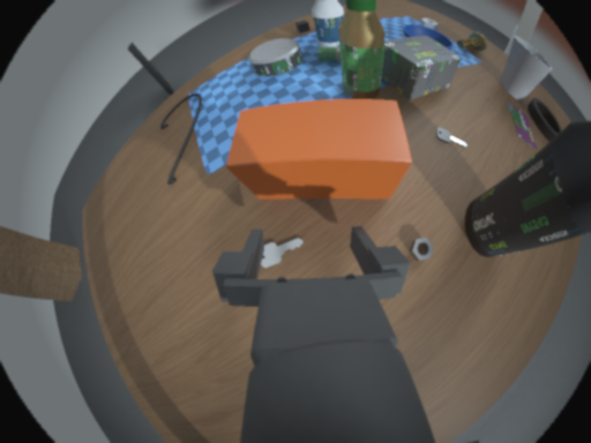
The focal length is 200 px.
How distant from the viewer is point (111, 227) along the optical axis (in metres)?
0.272

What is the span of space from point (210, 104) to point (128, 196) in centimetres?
21.8

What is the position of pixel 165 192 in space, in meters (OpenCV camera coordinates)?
(-0.188, -0.043, 0.251)

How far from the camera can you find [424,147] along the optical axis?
18.9 centimetres

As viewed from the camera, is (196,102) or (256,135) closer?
(256,135)

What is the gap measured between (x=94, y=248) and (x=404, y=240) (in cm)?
54.5

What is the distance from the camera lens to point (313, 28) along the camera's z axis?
29.9cm

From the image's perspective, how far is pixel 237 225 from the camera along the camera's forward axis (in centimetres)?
21.2

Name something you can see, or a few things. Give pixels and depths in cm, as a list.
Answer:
- box [418, 66]: 15.1 cm
- key [276, 252]: 19.2 cm
- battery [329, 53]: 23.0 cm
- block [321, 149]: 12.9 cm
- nut [426, 249]: 16.1 cm
- bottle [361, 50]: 14.7 cm

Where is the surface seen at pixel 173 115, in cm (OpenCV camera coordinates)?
(-23.1, -20.1, 30.1)

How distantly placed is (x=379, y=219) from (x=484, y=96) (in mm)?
312

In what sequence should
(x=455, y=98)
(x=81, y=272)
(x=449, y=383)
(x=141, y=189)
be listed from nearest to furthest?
(x=449, y=383)
(x=455, y=98)
(x=141, y=189)
(x=81, y=272)

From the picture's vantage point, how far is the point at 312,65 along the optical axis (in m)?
0.256

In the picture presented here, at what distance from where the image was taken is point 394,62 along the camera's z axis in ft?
0.590

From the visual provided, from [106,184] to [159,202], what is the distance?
248mm

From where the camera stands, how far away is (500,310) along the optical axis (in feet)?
0.409

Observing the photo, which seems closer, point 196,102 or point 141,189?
point 141,189

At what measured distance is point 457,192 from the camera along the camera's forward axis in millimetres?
169
